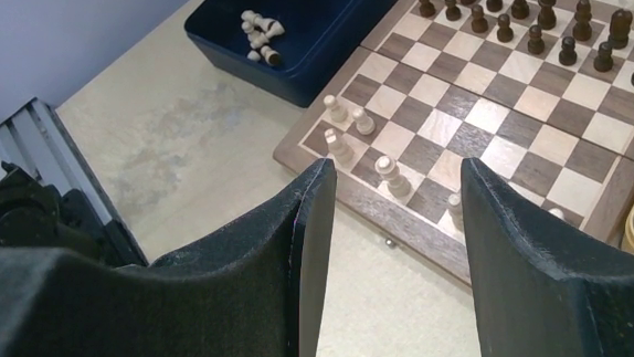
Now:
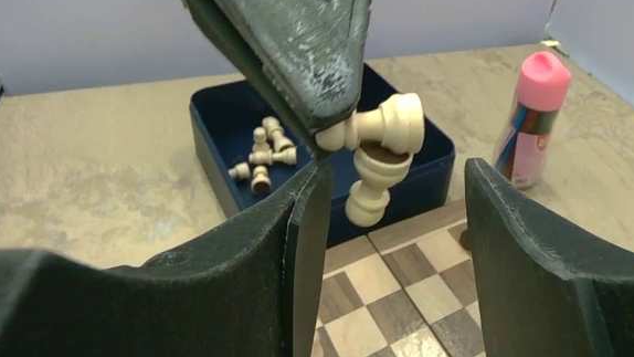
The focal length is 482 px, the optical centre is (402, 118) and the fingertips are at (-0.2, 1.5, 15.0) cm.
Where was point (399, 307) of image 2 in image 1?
[403, 73]
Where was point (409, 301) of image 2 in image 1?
[407, 66]
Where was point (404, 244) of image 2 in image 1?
[386, 37]
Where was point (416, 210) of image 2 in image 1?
[383, 12]
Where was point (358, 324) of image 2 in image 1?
[383, 95]
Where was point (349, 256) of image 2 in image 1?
[356, 63]
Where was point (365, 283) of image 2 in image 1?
[374, 72]
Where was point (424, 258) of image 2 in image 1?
[403, 37]
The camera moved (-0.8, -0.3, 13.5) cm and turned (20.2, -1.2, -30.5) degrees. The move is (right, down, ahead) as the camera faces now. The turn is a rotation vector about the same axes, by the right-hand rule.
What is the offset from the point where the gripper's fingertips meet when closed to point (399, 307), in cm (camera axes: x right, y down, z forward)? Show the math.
In image 1: (403, 73)
Lens distortion: small
With the camera's turn undone = (403, 73) rotated by (-20.2, 1.2, 30.5) degrees = (391, 247)
Parallax in y = 247 - 307 = -60 px
Pixels from centre = 247 - 118 = 129 px
Depth = (focal length · move down - pixels from centre · move ahead) / parallax = (482 · (-0.3) - 129 · 13.5) / (-60) = (-144.6 - 1741.5) / (-60) = -1886.1 / (-60) = 31.4 cm
Right of the camera = (x - centre x) · depth / focal length = (399 - 402) · 31.4 / 482 = -0.2 cm
Down from the camera = (y - centre y) · depth / focal length = (307 - 118) · 31.4 / 482 = 12.3 cm
Offset = (right, down, depth) - fingertips = (-0.2, 12.3, 31.4) - (-0.2, 1.5, 15.0) = (0.0, 10.8, 16.4) cm
Would the fingertips close on that exact spot? no
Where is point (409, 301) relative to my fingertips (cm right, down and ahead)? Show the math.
In image 1: (407, 66)
Lens distortion: small
With the camera's turn undone = (407, 66) rotated by (-20.2, 1.2, 30.5) degrees = (398, 243)
Parallax in y = 243 - 301 = -58 px
Pixels from centre = 243 - 118 = 125 px
Depth = (focal length · move down - pixels from centre · move ahead) / parallax = (482 · (-0.3) - 125 · 13.5) / (-58) = (-144.6 - 1687.5) / (-58) = -1832.1 / (-58) = 31.6 cm
Right of the camera = (x - centre x) · depth / focal length = (409 - 402) · 31.6 / 482 = 0.5 cm
Down from the camera = (y - centre y) · depth / focal length = (301 - 118) · 31.6 / 482 = 12.0 cm
Offset = (right, down, depth) - fingertips = (0.5, 12.0, 31.6) - (-0.2, 1.5, 15.0) = (0.7, 10.5, 16.6) cm
Would the fingertips close on that exact spot? no
